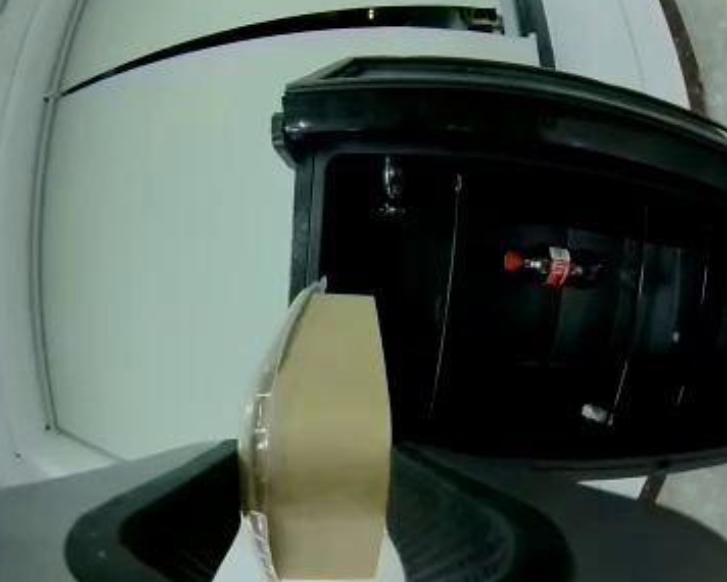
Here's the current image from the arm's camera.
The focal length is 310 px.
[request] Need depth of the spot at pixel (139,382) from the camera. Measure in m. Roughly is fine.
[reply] 1.02 m
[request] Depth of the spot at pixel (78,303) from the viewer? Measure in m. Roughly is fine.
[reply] 1.03 m
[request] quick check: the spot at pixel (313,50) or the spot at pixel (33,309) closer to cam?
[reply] The spot at pixel (313,50)
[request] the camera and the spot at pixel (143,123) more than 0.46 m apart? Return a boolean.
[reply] True
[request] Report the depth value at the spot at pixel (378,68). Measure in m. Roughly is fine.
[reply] 0.49 m
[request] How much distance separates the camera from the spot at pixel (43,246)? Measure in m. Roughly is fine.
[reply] 1.04 m
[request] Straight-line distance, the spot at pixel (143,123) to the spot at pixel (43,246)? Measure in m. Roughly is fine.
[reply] 0.86 m
